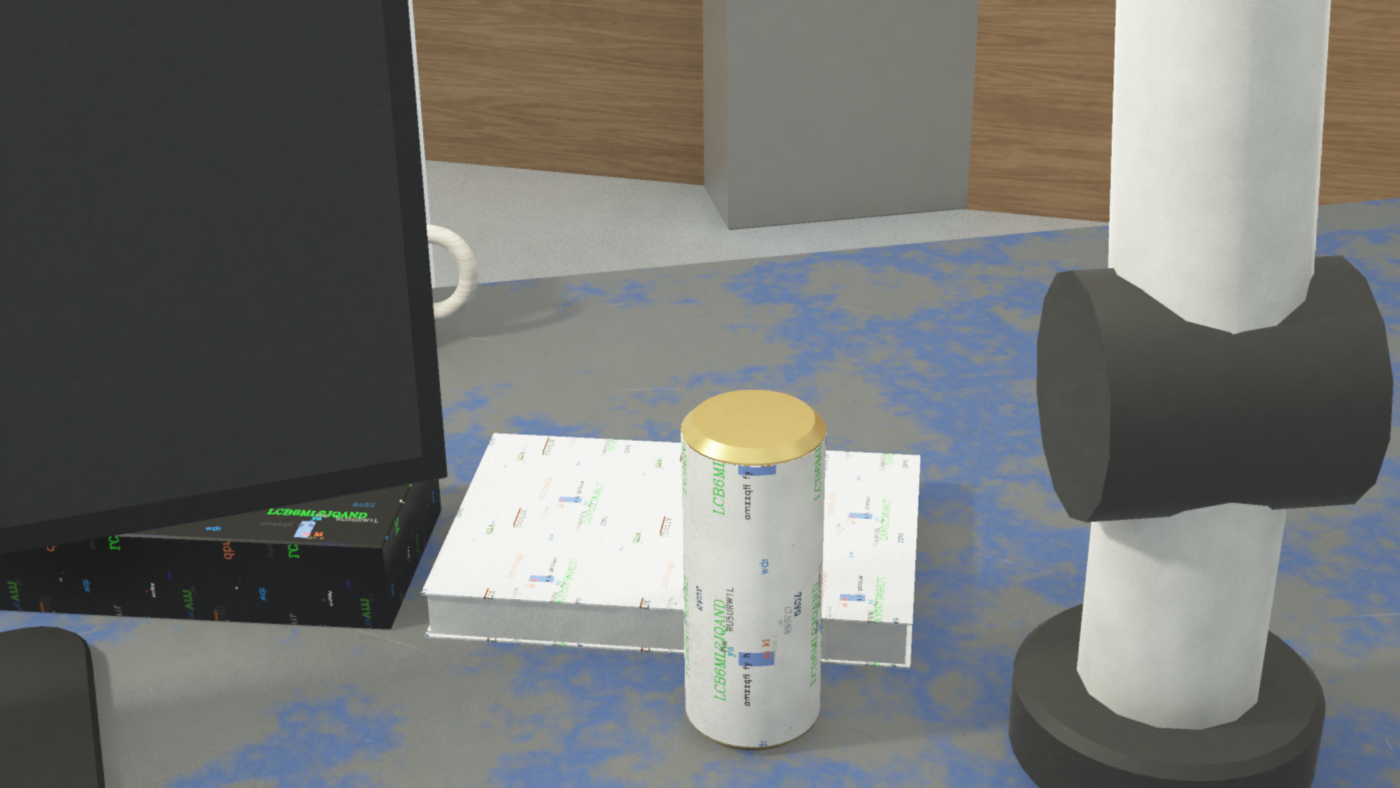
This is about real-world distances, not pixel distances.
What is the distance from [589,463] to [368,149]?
0.866ft

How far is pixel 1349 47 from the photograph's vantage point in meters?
3.128

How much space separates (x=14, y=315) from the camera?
25.57 inches

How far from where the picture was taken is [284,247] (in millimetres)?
670

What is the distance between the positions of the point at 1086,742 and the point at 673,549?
0.699ft

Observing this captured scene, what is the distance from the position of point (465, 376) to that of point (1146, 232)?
18.98 inches

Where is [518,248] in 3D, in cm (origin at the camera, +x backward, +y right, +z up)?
(-329.8, -31.4, 25.2)

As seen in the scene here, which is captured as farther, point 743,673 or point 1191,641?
point 743,673

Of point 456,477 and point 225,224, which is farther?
point 456,477

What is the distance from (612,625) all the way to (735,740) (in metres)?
0.088

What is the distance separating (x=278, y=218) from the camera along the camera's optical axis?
66.5cm

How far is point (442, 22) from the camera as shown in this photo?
3543mm

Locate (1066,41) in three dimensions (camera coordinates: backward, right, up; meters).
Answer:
(-3.248, 0.624, 0.600)

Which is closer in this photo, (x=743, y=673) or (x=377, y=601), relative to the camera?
(x=743, y=673)

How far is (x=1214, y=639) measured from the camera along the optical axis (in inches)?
26.47

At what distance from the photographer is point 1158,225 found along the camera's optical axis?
62.3 centimetres

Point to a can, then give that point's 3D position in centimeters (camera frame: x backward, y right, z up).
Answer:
(753, 567), at (-69.4, 1.9, -6.3)

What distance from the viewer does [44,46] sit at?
2.014 feet
